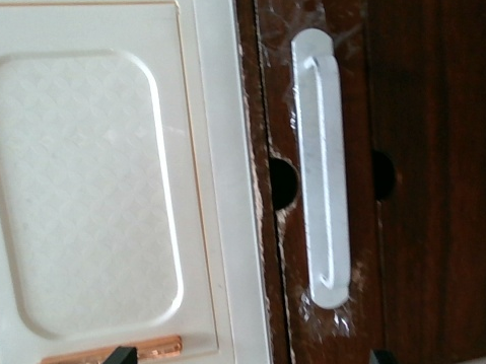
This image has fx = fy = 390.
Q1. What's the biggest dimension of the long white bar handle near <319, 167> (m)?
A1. 0.207 m

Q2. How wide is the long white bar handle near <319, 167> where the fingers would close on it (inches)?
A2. 1.3 in

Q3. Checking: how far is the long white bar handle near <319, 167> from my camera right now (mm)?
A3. 284 mm

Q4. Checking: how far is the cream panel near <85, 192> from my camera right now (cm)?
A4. 28.1 cm

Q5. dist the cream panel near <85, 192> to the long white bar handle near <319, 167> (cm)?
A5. 16.8 cm

